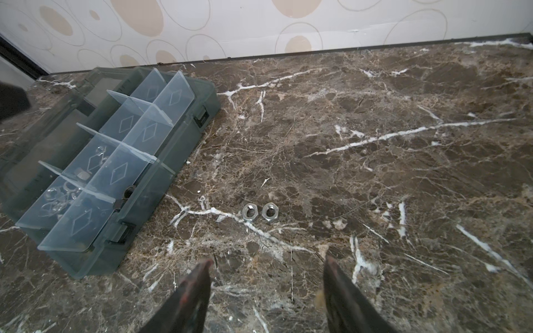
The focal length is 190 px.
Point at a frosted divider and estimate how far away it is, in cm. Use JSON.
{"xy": [152, 85], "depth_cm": 34.8}
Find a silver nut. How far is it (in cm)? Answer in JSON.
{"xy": [271, 216], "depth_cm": 24.0}
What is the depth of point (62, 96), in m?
0.47
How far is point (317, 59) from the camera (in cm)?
36.8
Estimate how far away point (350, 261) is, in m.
0.21
